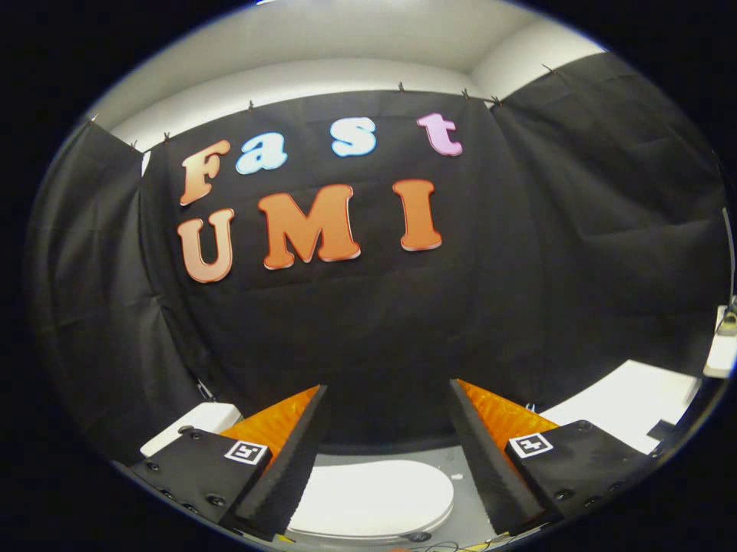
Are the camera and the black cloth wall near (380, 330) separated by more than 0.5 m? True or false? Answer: true
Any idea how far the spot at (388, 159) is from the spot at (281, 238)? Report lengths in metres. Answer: 0.574 m
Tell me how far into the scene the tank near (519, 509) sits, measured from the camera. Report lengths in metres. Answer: not in view
